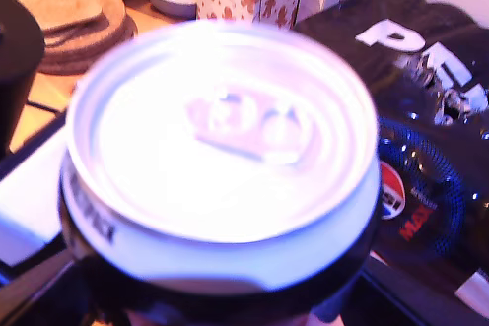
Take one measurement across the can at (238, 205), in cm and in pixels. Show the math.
Real size ≈ 5.7 cm
Edge pixels: (62, 205), (379, 205)
Size in the image = 379 - 62 = 317 px
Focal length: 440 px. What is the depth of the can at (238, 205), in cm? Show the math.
Distance = focal length · real size / size in the image = 440 · 5.7 / 317 = 7.9 cm
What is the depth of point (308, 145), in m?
0.08
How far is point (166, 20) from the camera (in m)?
0.71
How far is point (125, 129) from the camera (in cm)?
8.1
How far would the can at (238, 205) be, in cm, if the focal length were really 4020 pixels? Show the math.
Distance = focal length · real size / size in the image = 4020 · 5.7 / 317 = 72.3 cm
